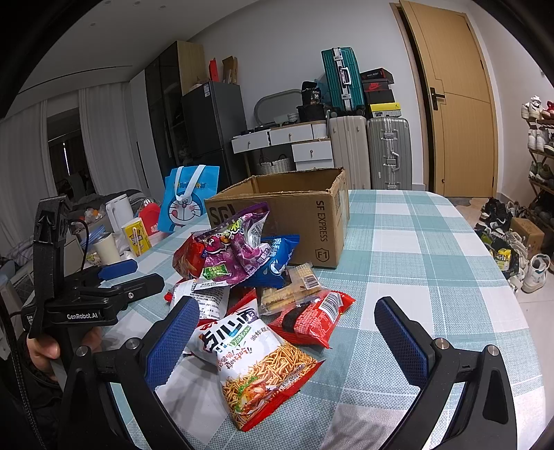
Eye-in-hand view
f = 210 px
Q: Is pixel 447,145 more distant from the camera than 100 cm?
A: Yep
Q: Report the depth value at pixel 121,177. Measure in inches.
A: 116.4
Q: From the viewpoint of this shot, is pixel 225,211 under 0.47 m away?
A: Yep
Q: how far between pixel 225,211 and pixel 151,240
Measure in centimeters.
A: 71.8
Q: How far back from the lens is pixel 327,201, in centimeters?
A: 25.1
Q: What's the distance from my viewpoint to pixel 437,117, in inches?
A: 76.8
